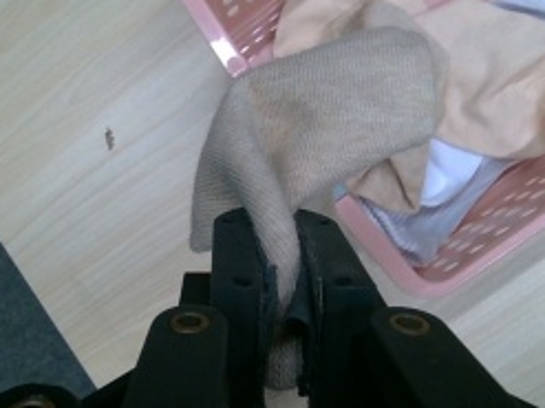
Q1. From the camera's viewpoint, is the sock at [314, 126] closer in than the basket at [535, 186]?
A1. yep

